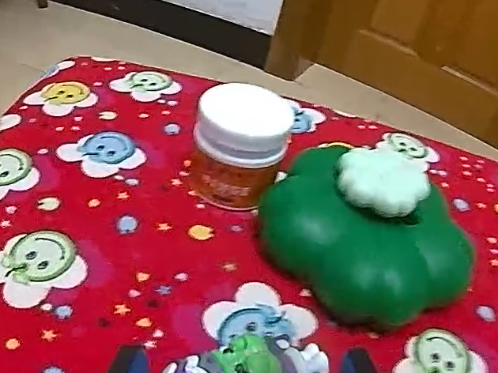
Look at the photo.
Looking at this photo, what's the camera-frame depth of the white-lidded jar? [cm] 18.9 cm
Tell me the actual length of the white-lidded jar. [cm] 5.4 cm
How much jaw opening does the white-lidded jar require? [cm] 3.8 cm
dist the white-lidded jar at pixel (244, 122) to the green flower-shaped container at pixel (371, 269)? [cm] 7.5 cm
